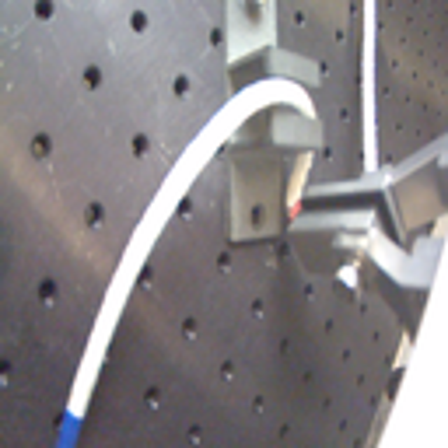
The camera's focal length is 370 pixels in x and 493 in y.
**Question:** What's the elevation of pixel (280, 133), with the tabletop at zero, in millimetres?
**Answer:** 28 mm.

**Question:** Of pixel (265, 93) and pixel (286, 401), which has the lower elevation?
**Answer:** Pixel (286, 401).

